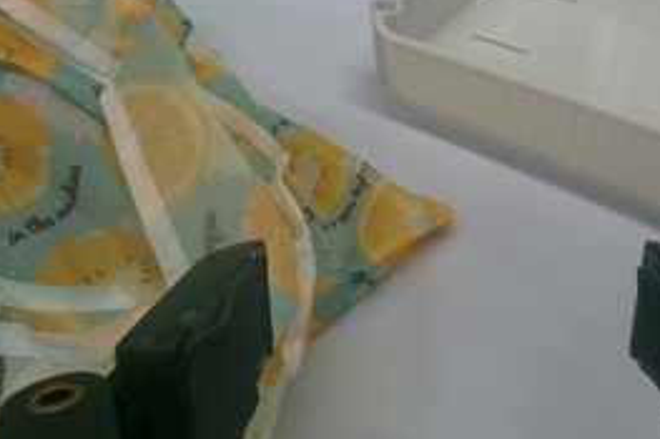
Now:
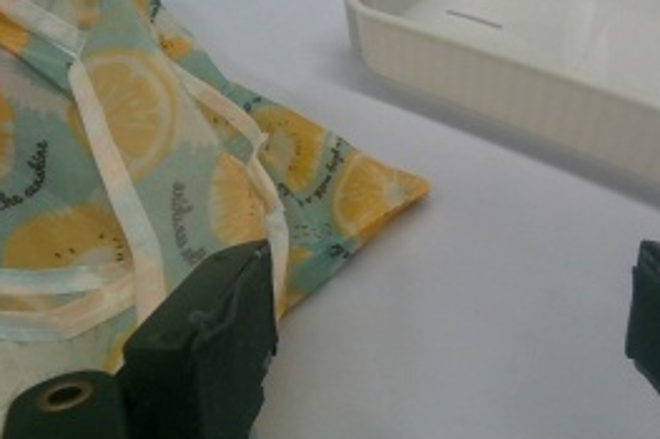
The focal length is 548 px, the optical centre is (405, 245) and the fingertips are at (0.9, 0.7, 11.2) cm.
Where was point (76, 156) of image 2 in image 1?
[108, 179]
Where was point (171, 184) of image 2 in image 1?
[204, 213]
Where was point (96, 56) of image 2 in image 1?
[131, 83]
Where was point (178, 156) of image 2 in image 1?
[211, 185]
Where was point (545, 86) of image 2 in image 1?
[568, 113]
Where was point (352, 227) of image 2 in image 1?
[376, 253]
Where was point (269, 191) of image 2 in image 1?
[295, 216]
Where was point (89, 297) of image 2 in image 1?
[121, 319]
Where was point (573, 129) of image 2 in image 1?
[595, 157]
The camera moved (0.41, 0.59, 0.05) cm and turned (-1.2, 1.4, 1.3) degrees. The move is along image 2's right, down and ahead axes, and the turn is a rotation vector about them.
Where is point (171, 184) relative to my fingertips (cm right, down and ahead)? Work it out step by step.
Same point in image 1: (204, 213)
Lens distortion: small
With the camera's turn undone = (204, 213) rotated by (1.2, -1.4, -1.3) degrees = (188, 206)
Parallax in y = 206 - 184 = 22 px
Pixels from centre = 206 - 245 = -39 px
Depth = (focal length * move down - pixels from centre * move ahead) / parallax = (548 * 0.59 - (-39) * 0.05) / 22 = (323.32 - (-1.95)) / 22 = 325.27 / 22 = 14.8 cm
Right of the camera = (x - centre x) * depth / focal length = (171 - 405) * 14.8 / 548 = -6.3 cm
Down from the camera = (y - centre y) * depth / focal length = (184 - 245) * 14.8 / 548 = -1.6 cm
Offset = (right, down, depth) - fingertips = (-6.3, -1.6, 14.8) - (0.9, 0.7, 11.2) = (-7.2, -2.3, 3.6) cm
Would closing now pinch that exact spot? no
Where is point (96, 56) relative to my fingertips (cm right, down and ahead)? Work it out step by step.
Same point in image 1: (131, 83)
Lens distortion: small
With the camera's turn undone = (131, 83) rotated by (1.2, -1.4, -1.3) degrees = (108, 75)
Parallax in y = 75 - 56 = 19 px
Pixels from centre = 75 - 245 = -170 px
Depth = (focal length * move down - pixels from centre * move ahead) / parallax = (548 * 0.59 - (-170) * 0.05) / 19 = (323.32 - (-8.5)) / 19 = 331.82 / 19 = 17.5 cm
Right of the camera = (x - centre x) * depth / focal length = (96 - 405) * 17.5 / 548 = -9.9 cm
Down from the camera = (y - centre y) * depth / focal length = (56 - 245) * 17.5 / 548 = -6.0 cm
Offset = (right, down, depth) - fingertips = (-9.9, -6.0, 17.5) - (0.9, 0.7, 11.2) = (-10.8, -6.7, 6.3) cm
Would closing now pinch that exact spot? no
